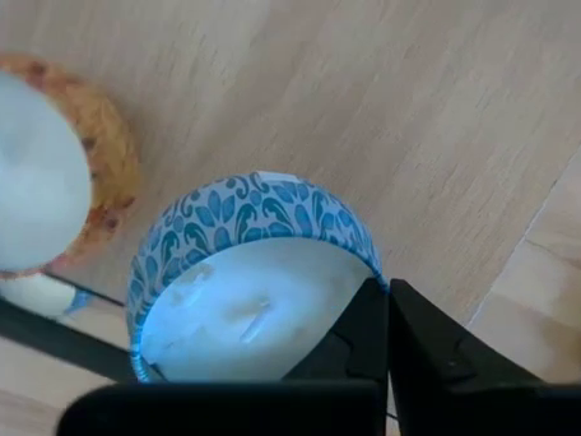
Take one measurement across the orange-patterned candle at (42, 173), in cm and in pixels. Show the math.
Real size ~ 5.6 cm
Edges: (42, 60), (42, 270)
Size in pixels = 270 - 60 = 210 px
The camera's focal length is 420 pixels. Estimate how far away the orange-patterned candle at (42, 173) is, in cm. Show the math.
Distance from the camera = focal length * real size / size in pixels = 420 * 5.6 / 210 = 11.2 cm
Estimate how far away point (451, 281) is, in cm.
16.0
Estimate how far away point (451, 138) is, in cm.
14.7
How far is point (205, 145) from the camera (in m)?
0.142
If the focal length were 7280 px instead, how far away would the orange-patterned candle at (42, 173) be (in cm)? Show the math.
Distance from the camera = focal length * real size / size in pixels = 7280 * 5.6 / 210 = 194.1 cm
